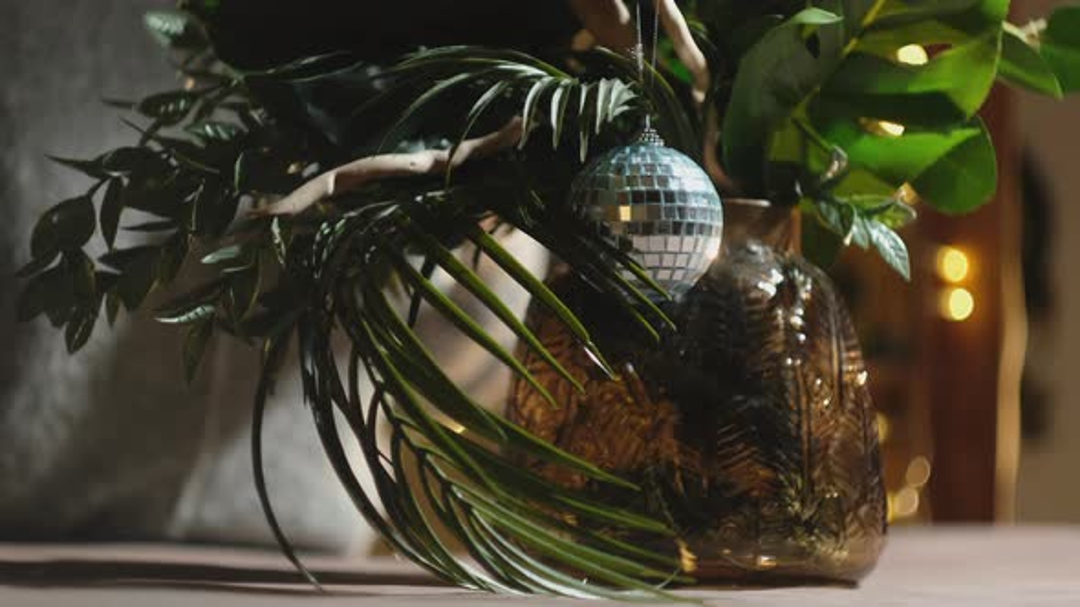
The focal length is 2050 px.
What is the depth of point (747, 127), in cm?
112.3
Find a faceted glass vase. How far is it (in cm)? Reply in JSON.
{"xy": [727, 414], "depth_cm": 108.5}
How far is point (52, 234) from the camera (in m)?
1.123
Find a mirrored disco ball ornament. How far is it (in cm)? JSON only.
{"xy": [652, 209], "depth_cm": 105.1}
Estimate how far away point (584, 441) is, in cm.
110.8
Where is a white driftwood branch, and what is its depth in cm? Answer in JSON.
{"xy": [390, 169], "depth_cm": 104.8}
